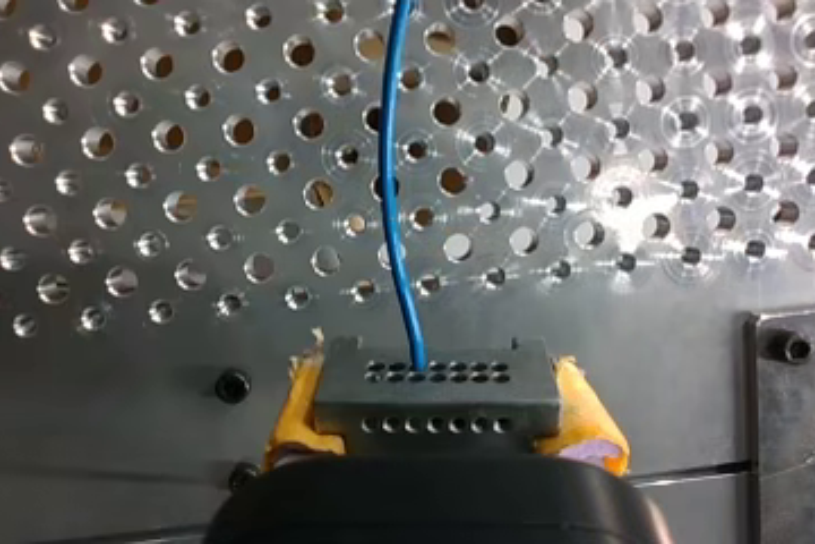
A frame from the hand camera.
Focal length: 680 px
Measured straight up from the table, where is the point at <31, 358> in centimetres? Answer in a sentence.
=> The point at <31, 358> is 0.0 cm above the table.
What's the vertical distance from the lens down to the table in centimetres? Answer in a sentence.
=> The camera is 20.4 cm above the table.
